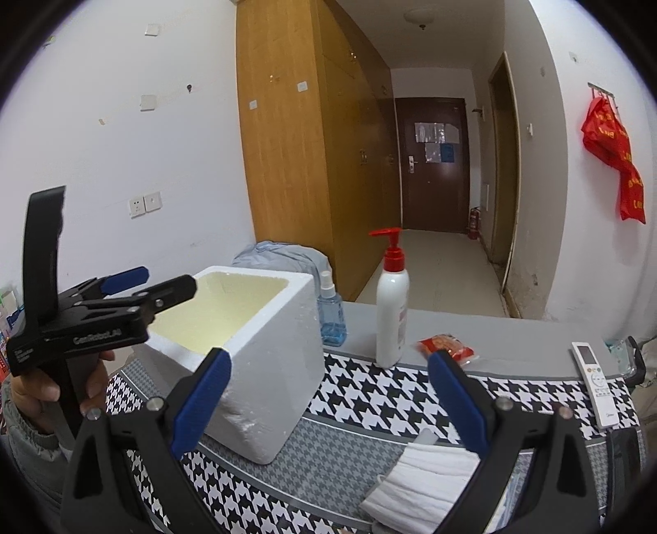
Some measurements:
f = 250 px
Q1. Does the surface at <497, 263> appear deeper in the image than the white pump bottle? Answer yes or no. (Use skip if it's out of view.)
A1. Yes.

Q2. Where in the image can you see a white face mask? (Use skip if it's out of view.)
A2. <423, 481>

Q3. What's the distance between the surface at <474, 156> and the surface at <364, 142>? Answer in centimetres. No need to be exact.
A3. The distance from the surface at <474, 156> to the surface at <364, 142> is 210 centimeters.

